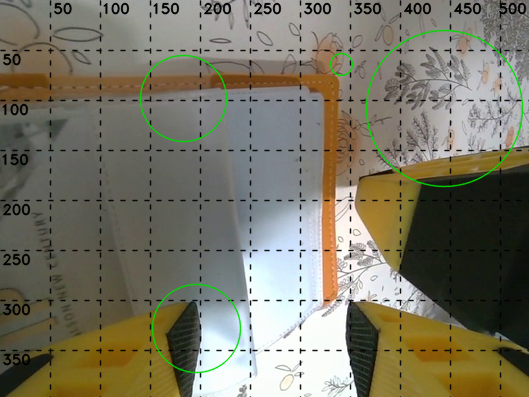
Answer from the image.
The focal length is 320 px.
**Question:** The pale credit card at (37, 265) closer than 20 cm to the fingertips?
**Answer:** yes

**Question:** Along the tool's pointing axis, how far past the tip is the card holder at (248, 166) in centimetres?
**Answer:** approx. 3.1 cm

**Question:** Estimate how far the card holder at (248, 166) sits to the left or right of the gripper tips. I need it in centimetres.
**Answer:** left by 0.8 cm

